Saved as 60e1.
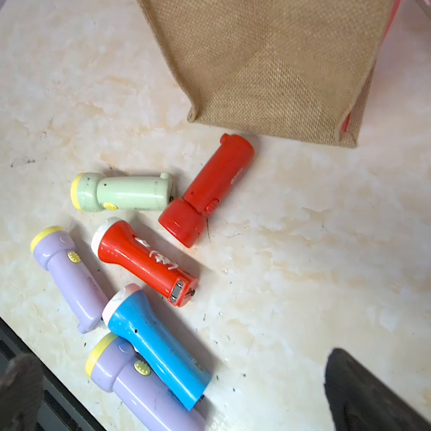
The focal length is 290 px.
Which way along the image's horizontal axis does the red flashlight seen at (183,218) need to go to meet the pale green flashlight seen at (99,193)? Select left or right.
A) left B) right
A) left
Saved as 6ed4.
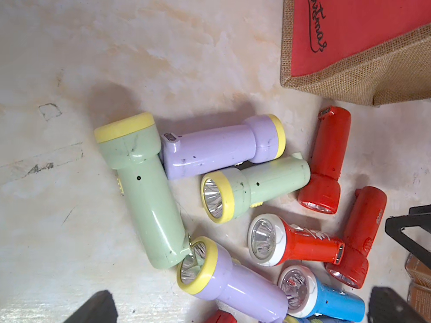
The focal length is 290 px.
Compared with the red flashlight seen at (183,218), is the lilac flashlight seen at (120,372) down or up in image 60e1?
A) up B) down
B) down
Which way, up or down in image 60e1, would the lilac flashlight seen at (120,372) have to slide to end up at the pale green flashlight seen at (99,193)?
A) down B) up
B) up
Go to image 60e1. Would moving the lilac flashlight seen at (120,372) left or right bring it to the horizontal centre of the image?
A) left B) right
B) right
